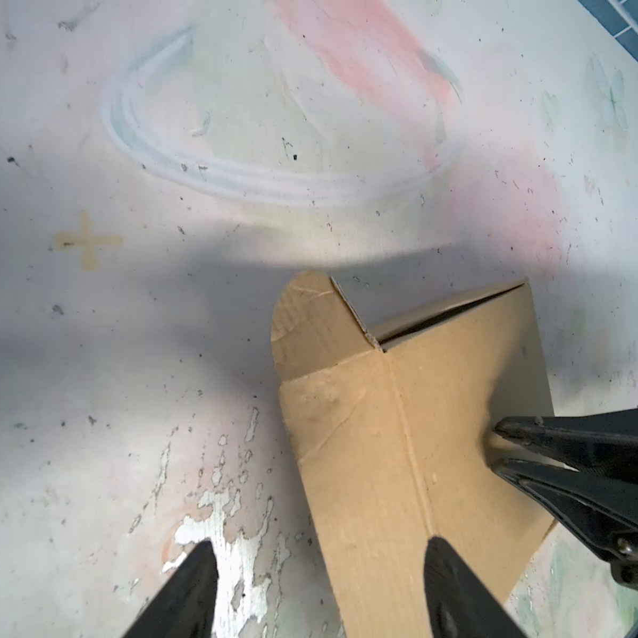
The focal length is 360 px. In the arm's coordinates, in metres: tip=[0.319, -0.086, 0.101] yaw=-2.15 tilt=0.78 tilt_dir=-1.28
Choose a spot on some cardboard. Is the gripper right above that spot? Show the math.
Cardboard: pixel (397, 395)
Where the gripper would land: (209, 480)
Gap right in the picture ≈ 0.056 m
Gap up in the picture ≈ 0.038 m
Picture right, in the arm's axes = (cos(yaw), sin(yaw)) = (cos(-2.15), sin(-2.15)) = (-0.547, -0.837)
Picture up, in the arm's axes = (-sin(yaw), cos(yaw)) = (0.837, -0.547)
Move = gap right * picture right + gap up * picture up = 0.056 * (-0.547, -0.837) + 0.038 * (0.837, -0.547) = (0.001, -0.068) m
New position = tip + move = (0.319, -0.086) + (0.001, -0.068) = (0.320, -0.154) m
Length of the move = sqrt(0.001^2 + (-0.068)^2) = 0.068 m
Lined up (within 0.02 m)? 0.068 >= 0.02, so no
